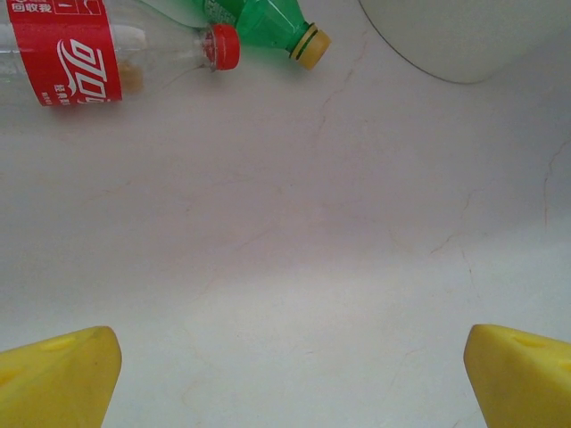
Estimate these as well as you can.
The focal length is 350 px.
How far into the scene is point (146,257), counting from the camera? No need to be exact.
~23 cm
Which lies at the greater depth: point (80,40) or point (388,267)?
Point (388,267)
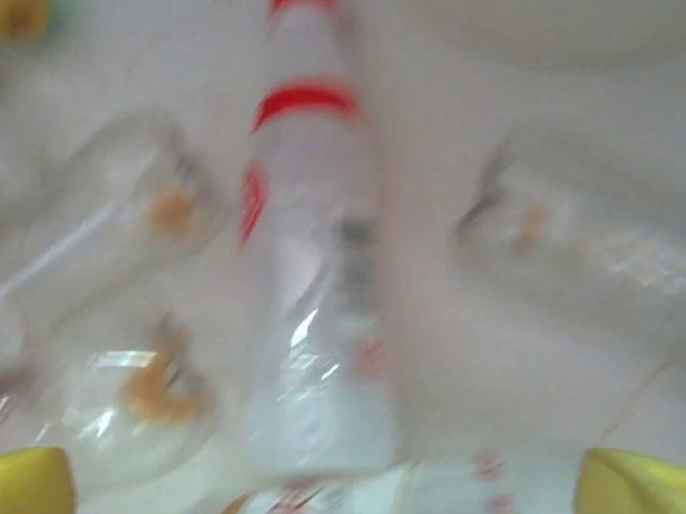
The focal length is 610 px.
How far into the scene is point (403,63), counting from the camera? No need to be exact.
~27 cm
